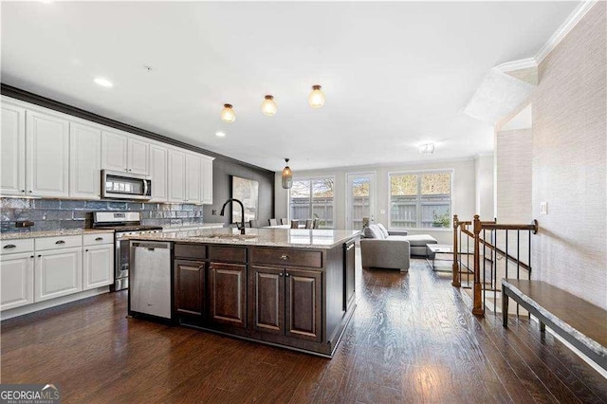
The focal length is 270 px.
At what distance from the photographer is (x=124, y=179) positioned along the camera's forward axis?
414 centimetres

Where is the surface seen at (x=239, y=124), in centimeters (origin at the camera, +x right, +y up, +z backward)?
(-105, 127, -437)

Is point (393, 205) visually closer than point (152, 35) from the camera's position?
No

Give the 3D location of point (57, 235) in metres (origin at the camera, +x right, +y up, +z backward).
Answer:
(-2.92, -0.40, -3.16)

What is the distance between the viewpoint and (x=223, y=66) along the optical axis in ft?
8.54

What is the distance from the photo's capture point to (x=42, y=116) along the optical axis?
3.17 metres

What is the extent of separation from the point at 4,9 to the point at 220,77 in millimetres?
1540

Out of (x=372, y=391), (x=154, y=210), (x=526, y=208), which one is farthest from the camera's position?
(x=154, y=210)

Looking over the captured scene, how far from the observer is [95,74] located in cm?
273

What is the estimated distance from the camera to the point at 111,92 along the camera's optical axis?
3143 millimetres

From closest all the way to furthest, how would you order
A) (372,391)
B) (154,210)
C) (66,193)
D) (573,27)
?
1. (372,391)
2. (573,27)
3. (66,193)
4. (154,210)

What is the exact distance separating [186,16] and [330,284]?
2298 millimetres

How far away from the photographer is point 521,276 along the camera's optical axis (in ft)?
12.4

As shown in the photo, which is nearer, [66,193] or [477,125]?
[66,193]

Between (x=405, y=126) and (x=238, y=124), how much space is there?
109 inches

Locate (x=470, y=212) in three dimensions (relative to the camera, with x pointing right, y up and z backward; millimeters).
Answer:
(4549, -296, -7238)

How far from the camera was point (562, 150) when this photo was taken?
2258 mm

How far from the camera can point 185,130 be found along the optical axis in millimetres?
4648

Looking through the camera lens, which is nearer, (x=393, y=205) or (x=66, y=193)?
(x=66, y=193)

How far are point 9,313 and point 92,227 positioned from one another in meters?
1.35

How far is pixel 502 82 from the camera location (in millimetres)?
2834

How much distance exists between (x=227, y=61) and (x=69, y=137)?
2.55 metres

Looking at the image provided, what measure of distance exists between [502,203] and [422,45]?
9.54 ft
